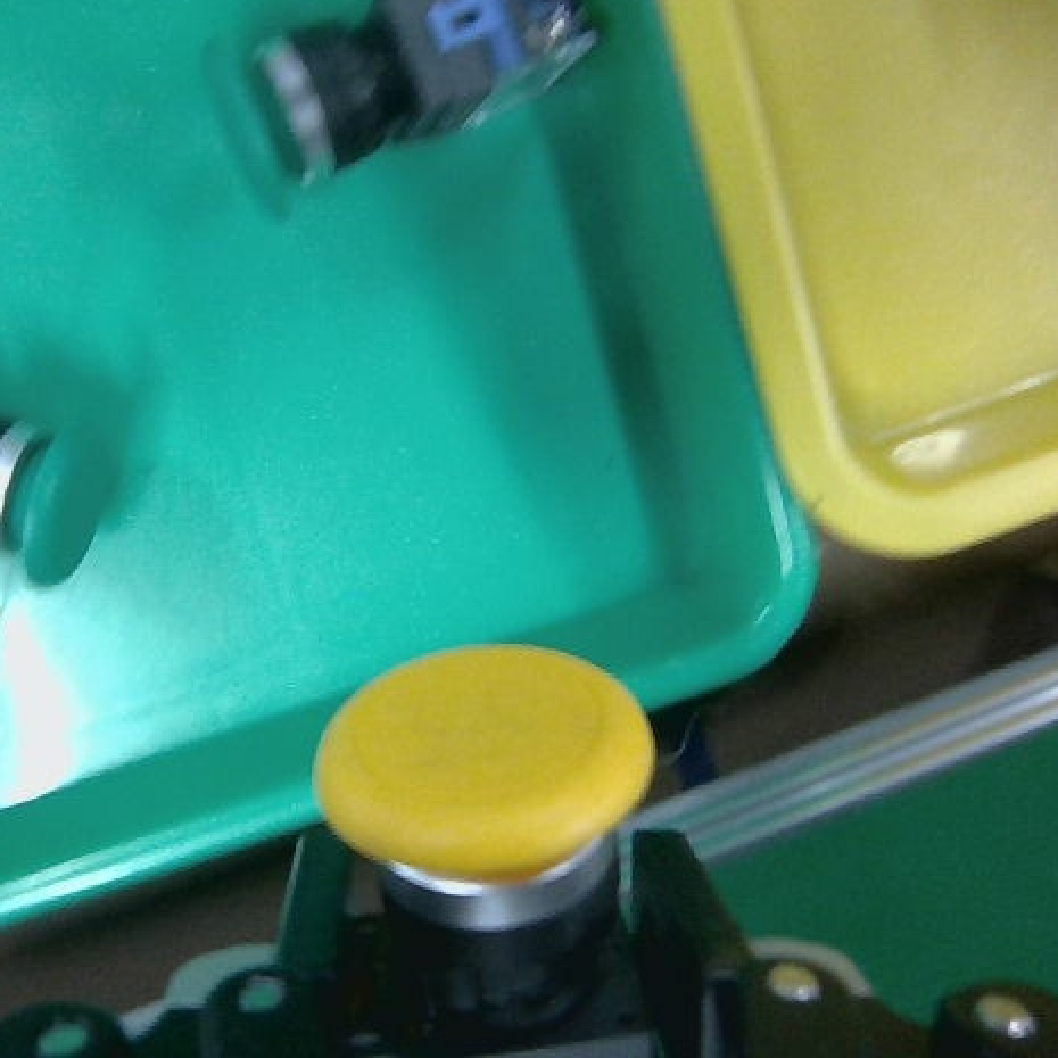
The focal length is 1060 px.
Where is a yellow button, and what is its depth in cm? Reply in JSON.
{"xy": [478, 763], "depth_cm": 12.7}
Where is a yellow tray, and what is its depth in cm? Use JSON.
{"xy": [918, 130], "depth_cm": 26.1}
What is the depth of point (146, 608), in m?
0.265
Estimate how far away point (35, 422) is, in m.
0.256
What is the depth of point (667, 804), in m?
0.239
